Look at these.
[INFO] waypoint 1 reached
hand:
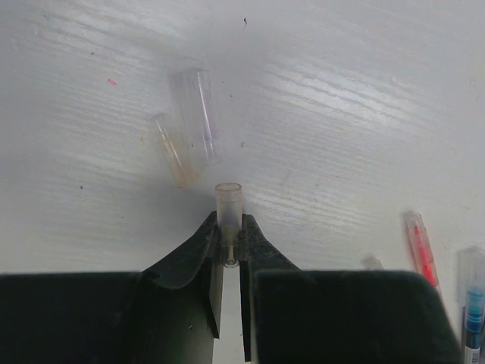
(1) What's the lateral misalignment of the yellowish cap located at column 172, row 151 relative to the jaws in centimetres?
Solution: left 2.7 cm
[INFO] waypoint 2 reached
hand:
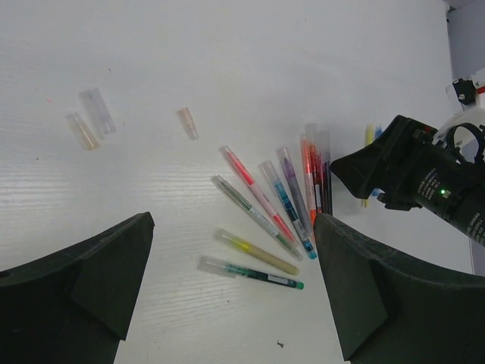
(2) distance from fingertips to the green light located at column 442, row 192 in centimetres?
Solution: 24.0 cm
